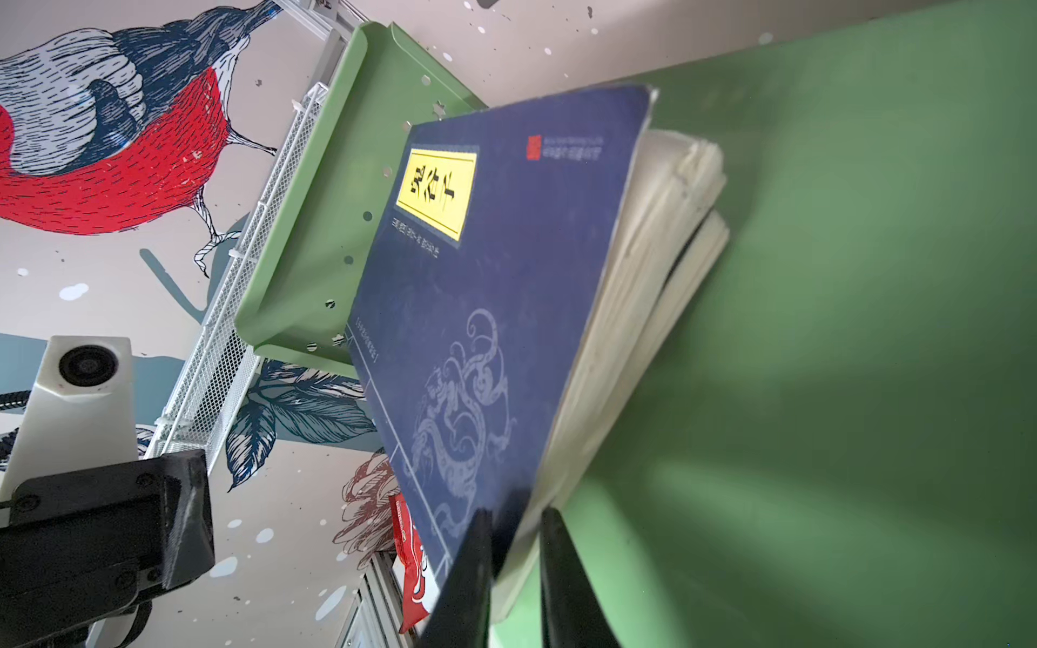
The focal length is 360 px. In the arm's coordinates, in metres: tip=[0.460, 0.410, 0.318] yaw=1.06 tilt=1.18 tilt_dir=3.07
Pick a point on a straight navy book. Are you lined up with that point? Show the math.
Straight navy book: pixel (484, 268)
Where the gripper would land if lowered vertically: (518, 527)
Error right in the image ≈ 0.001 m
Error up in the image ≈ 0.069 m
Image right, in the arm's axes = (cos(yaw), sin(yaw)) = (cos(1.06), sin(1.06)) = (0.489, 0.872)
Image up, in the arm's axes = (-sin(yaw), cos(yaw)) = (-0.872, 0.489)
Move = error right × image right + error up × image up = 0.001 × (0.489, 0.872) + 0.069 × (-0.872, 0.489) = (-0.060, 0.035) m
Target = tip + move = (0.460, 0.410) + (-0.060, 0.035) = (0.400, 0.445) m
Length of the move = √((-0.060)² + 0.035²) = 0.069 m
Lined up (within 0.02 m)? 0.069 ≥ 0.02, so no
